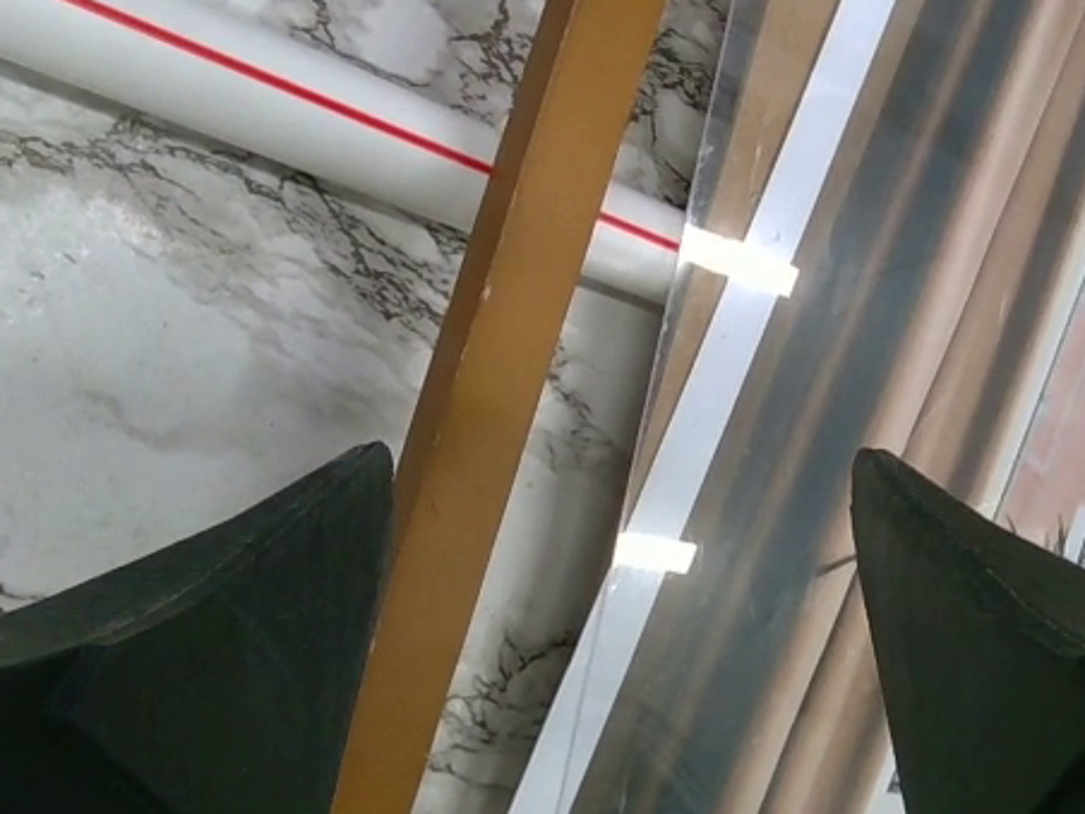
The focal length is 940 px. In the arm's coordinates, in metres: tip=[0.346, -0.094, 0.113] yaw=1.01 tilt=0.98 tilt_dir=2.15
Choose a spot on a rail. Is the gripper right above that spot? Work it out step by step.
Rail: at (584, 75)
Where the gripper would land: (488, 435)
Offset right in the picture ≈ 0.020 m
Offset up in the picture ≈ 0.076 m
Picture right, in the arm's axes = (cos(yaw), sin(yaw)) = (cos(1.01), sin(1.01)) = (0.532, 0.847)
Picture up, in the arm's axes = (-sin(yaw), cos(yaw)) = (-0.847, 0.532)
Move = offset right × picture right + offset up × picture up = 0.020 × (0.532, 0.847) + 0.076 × (-0.847, 0.532) = (-0.054, 0.057) m
New position = tip + move = (0.346, -0.094) + (-0.054, 0.057) = (0.292, -0.037) m
Length of the move = √((-0.054)² + 0.057²) = 0.079 m
Lined up (within 0.02 m)? 0.079 ≥ 0.02, so no
